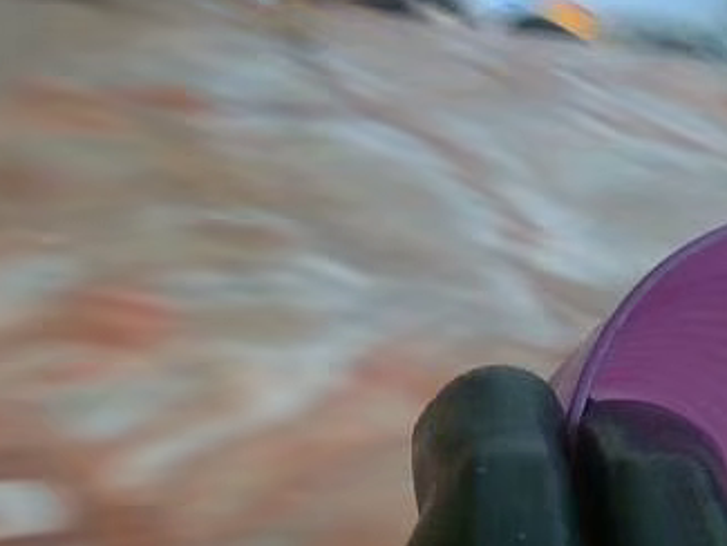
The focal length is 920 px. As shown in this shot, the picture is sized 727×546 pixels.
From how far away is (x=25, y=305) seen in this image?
0.343 meters

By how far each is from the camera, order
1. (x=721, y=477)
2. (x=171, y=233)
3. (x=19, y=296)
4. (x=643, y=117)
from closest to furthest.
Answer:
1. (x=721, y=477)
2. (x=19, y=296)
3. (x=171, y=233)
4. (x=643, y=117)

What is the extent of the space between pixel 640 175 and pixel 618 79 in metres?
0.270

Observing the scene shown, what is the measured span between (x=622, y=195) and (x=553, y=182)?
0.136 feet

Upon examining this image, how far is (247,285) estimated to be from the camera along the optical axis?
37.2 cm

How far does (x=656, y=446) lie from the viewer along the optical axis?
76 millimetres

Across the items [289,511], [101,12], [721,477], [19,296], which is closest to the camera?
[721,477]

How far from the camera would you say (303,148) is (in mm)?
531

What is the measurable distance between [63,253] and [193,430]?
132mm

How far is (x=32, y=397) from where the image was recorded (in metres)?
0.292

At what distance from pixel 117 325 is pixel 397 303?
10.7 centimetres

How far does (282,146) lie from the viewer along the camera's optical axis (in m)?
0.531

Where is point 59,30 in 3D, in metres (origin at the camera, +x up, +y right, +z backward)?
(0.240, -0.300, -0.960)

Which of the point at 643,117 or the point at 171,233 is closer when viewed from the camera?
the point at 171,233

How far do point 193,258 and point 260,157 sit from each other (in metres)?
0.133

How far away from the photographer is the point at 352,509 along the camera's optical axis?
256mm

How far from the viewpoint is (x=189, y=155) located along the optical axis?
50.0cm

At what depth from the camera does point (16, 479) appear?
25.8 centimetres

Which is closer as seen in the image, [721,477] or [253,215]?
[721,477]

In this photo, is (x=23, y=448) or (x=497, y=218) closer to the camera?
(x=23, y=448)

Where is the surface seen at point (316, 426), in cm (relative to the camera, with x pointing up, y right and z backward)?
(-4.9, -1.5, -29.0)

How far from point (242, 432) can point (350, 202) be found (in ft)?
0.656

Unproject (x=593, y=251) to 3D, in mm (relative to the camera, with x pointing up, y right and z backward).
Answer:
(10, 113, -438)
